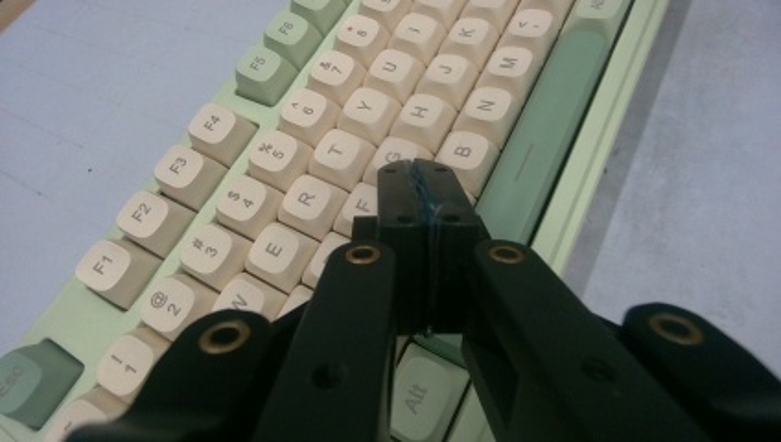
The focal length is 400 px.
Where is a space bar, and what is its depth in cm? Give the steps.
Position in the image: (522, 181)
Opposite edges: (525, 106), (577, 129)
Apparent size = sqrt((577 - 525)^2 + (129 - 106)^2) = 57 px
Real size ≈ 1.7 cm
Distance from the camera = focal length * real size / apparent size = 400 * 1.7 / 57 = 11.9 cm
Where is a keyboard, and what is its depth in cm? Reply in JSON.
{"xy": [477, 85], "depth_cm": 13.5}
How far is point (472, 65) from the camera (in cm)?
13.8
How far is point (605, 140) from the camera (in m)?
0.124
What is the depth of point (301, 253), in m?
0.120
